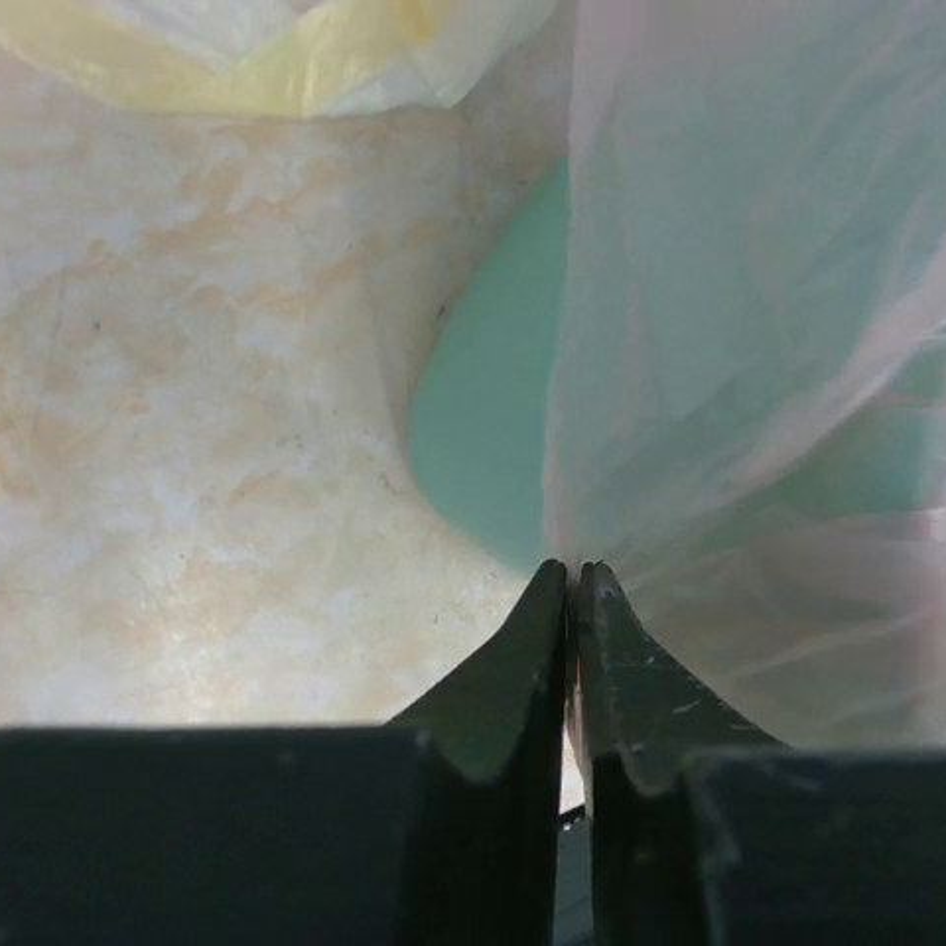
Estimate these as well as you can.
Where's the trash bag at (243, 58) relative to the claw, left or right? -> left
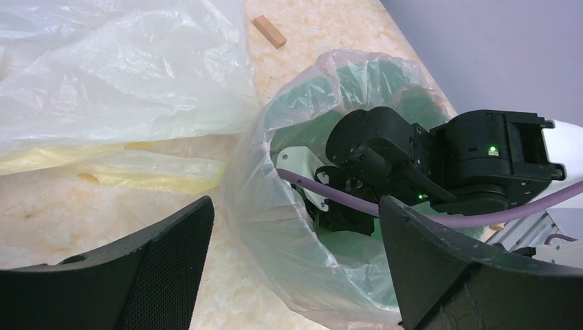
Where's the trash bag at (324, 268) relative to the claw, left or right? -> right
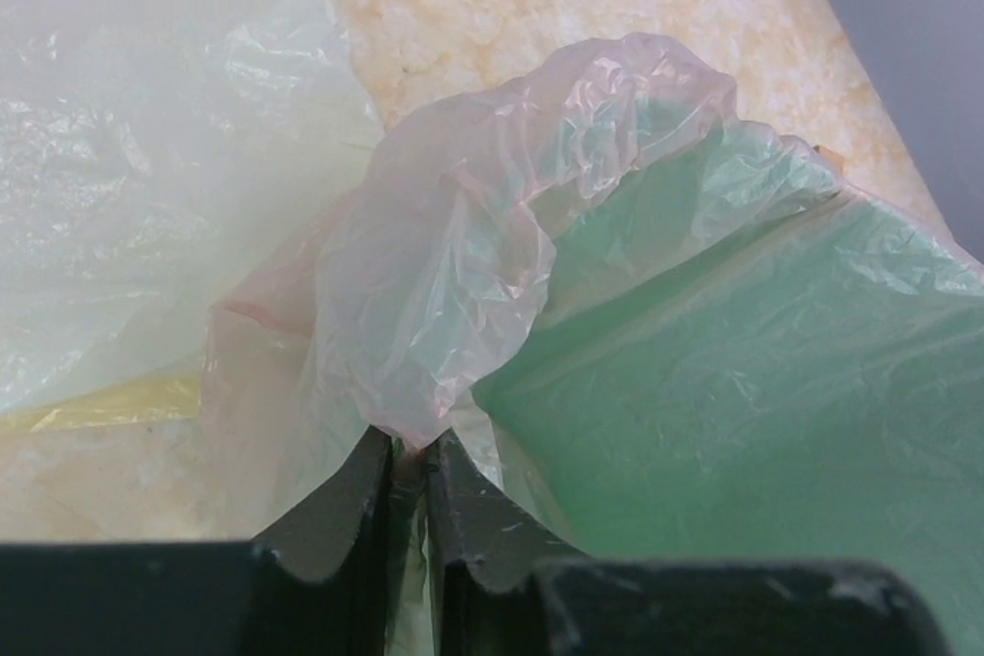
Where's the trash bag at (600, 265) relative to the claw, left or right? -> right
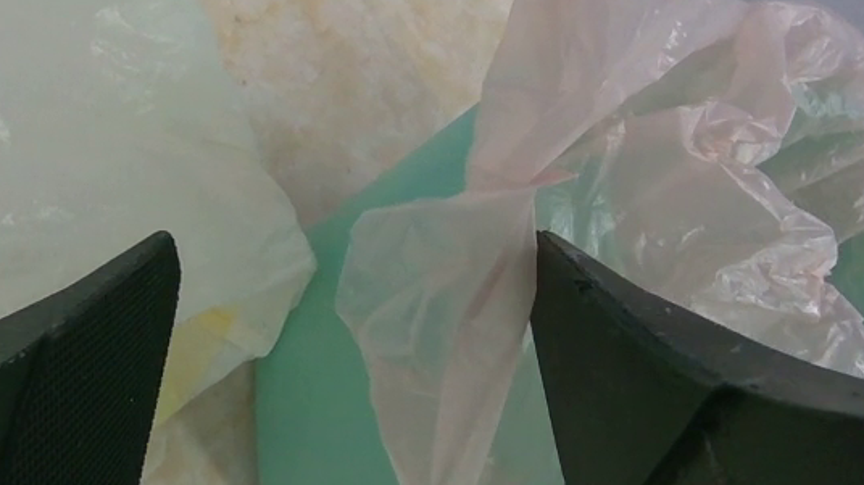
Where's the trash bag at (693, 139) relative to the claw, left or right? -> right
